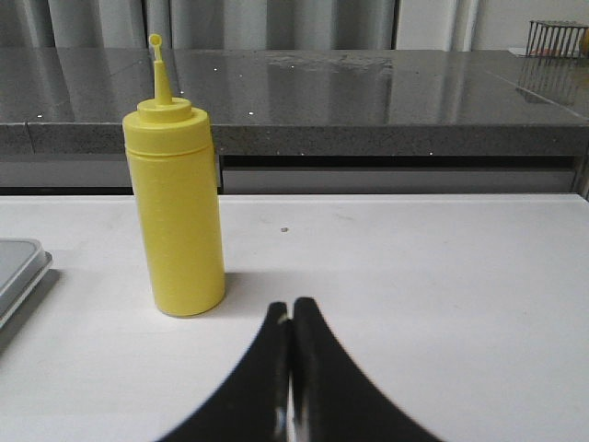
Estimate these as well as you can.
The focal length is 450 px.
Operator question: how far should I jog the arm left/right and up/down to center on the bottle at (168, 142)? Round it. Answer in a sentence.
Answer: Jog 9 cm left and 1 cm up.
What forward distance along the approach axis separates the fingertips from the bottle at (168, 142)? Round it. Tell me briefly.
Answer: Something like 21 cm.
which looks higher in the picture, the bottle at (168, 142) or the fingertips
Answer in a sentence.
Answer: In the picture, the bottle at (168, 142) appears higher than the fingertips.
